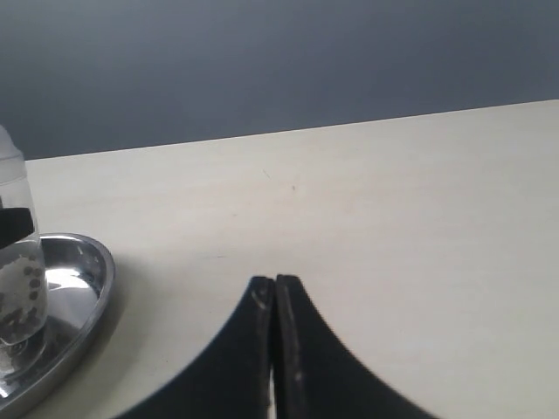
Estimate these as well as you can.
i need the depth for the surface at (x=156, y=49)
(in centimetres) Round it.
=> 76
Compute the depth of the surface at (x=401, y=159) in camera coordinates. (in centimetres) Round it.
=> 50
I'd like the distance from the camera to the surface at (x=77, y=41). (in centimetres) Round it.
=> 75
How far into the scene is the surface at (x=210, y=69), counting from the camera (centimetres)? Round it.
=> 78
What's the camera depth reading for the surface at (x=109, y=85) (centimetres)? Round it.
=> 82
Depth estimate for the surface at (x=328, y=395), please. (in centimetres) Round it.
=> 6
How far into the scene is the surface at (x=198, y=283), counting from the camera (centimetres)? Round it.
=> 38
